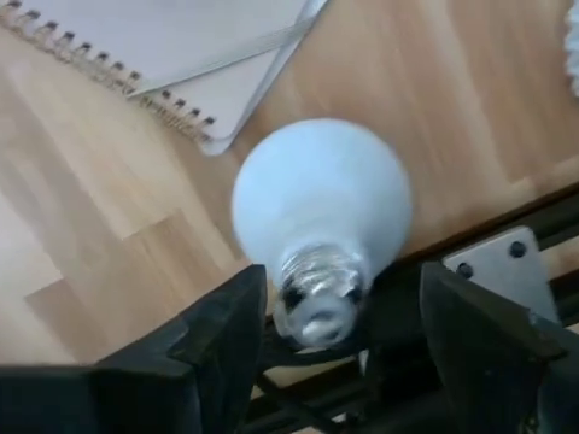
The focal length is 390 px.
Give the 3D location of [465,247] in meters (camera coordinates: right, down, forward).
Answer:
(0.092, 0.016, 0.203)

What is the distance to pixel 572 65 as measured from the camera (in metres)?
0.19

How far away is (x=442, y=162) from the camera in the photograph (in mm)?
207

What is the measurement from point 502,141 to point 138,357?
0.21 m

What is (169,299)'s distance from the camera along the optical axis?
0.24 metres

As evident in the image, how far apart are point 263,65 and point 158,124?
0.203ft

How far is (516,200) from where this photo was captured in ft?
0.70

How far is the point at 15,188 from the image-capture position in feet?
0.72

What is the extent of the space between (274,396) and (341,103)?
0.577ft

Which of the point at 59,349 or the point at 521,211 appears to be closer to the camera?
the point at 521,211

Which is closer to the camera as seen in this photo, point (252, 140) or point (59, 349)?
point (252, 140)

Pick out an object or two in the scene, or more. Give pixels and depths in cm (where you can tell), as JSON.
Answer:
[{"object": "lightbulb", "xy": [323, 227]}, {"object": "spiral notebook", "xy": [185, 54], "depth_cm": 19.3}]

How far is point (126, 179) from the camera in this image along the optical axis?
0.22m

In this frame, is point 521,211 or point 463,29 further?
point 521,211

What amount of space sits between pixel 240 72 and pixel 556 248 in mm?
200

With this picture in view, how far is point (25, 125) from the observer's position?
20.7 cm

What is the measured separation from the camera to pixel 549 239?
0.20m

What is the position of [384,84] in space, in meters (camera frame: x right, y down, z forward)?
(0.048, -0.066, 0.195)
